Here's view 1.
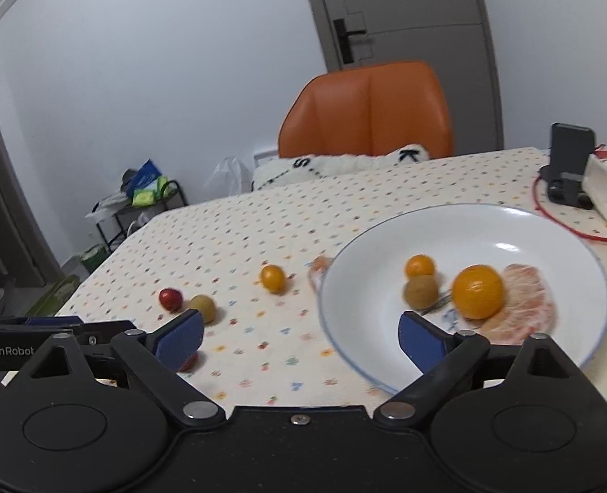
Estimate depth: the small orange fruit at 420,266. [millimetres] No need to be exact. Approximately 245 mm
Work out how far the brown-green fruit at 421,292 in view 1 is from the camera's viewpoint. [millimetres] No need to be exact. Approximately 225 mm
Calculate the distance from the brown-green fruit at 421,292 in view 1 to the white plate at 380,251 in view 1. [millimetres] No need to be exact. Approximately 62 mm
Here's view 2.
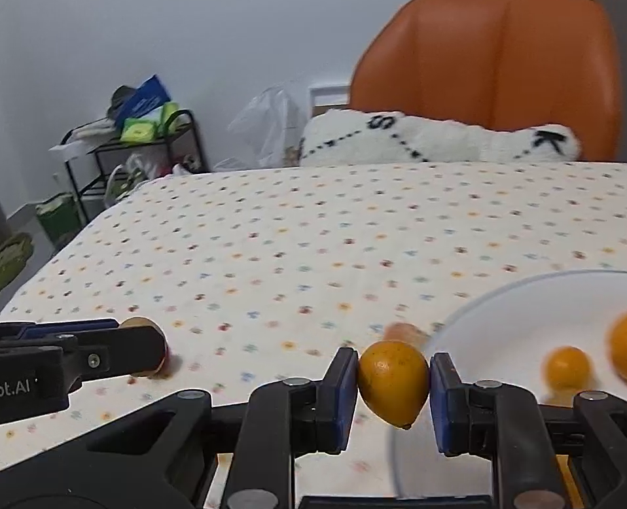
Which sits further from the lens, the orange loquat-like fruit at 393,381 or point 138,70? Point 138,70
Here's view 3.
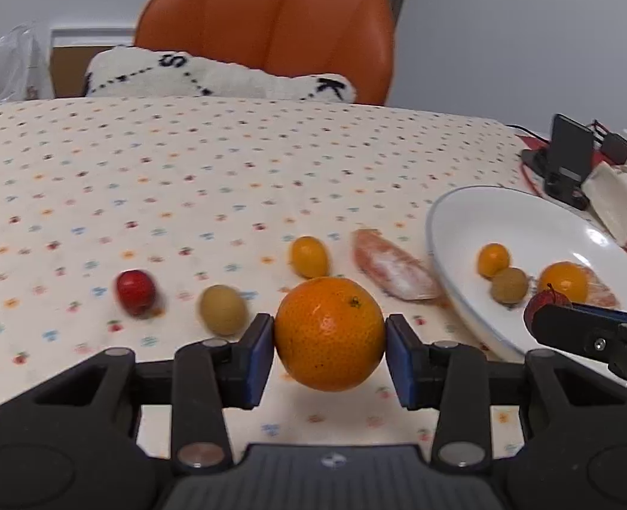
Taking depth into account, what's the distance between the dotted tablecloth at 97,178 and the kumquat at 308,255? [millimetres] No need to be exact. Approximately 180 mm
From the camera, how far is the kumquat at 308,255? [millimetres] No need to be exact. Approximately 272 mm
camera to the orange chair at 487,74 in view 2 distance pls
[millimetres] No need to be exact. Approximately 732 mm
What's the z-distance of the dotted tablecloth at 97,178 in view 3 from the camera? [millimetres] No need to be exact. Approximately 315 mm
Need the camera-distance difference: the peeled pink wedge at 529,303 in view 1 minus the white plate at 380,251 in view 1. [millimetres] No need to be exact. Approximately -97 mm
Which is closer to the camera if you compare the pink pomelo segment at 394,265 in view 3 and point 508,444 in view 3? Point 508,444 in view 3
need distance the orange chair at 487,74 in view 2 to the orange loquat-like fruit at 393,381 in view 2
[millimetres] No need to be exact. Approximately 739 mm
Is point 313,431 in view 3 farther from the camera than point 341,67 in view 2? No
